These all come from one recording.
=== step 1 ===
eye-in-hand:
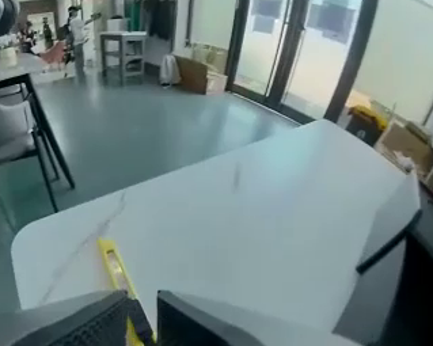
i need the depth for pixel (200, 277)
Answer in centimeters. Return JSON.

{"value_cm": 14.6}

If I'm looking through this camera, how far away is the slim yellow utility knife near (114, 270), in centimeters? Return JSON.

{"value_cm": 12.6}

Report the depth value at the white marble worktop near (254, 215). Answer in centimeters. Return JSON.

{"value_cm": 21.8}

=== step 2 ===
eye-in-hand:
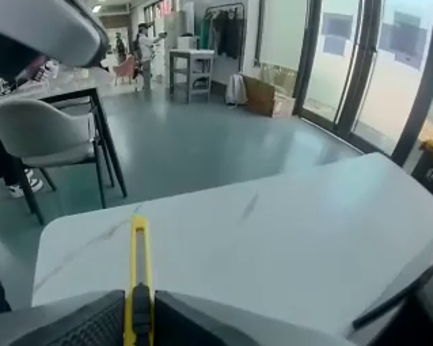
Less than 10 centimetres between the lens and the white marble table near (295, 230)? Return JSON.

{"value": false}

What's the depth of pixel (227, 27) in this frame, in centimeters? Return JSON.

{"value_cm": 321.1}

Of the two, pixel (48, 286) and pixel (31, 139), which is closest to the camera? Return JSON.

{"value": "pixel (48, 286)"}

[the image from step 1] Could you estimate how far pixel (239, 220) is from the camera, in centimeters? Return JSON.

{"value_cm": 20.6}

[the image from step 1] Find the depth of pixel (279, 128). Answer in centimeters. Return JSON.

{"value_cm": 265.5}

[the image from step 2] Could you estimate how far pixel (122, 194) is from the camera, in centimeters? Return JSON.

{"value_cm": 131.7}

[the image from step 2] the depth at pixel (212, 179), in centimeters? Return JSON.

{"value_cm": 167.5}

